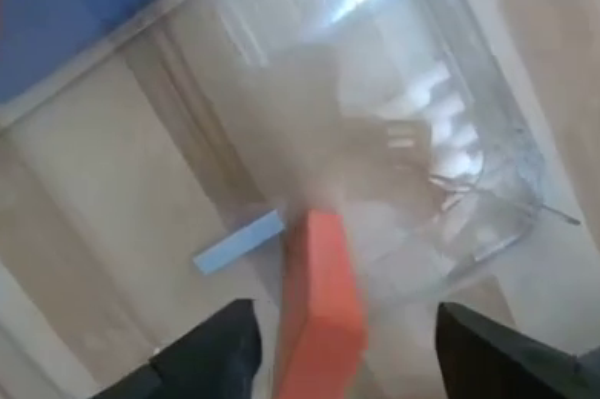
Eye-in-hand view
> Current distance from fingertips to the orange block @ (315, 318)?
0.014 meters
